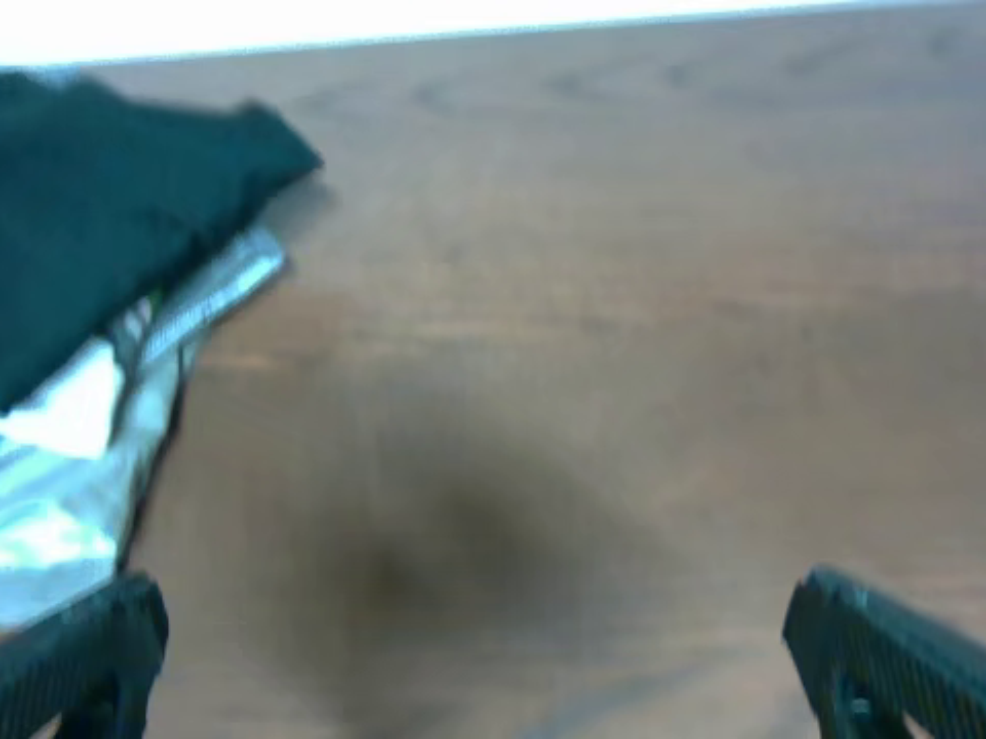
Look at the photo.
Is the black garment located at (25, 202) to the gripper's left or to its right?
left
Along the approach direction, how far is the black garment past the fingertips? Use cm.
approximately 22.0 centimetres
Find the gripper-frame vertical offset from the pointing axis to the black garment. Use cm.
up 1.1 centimetres
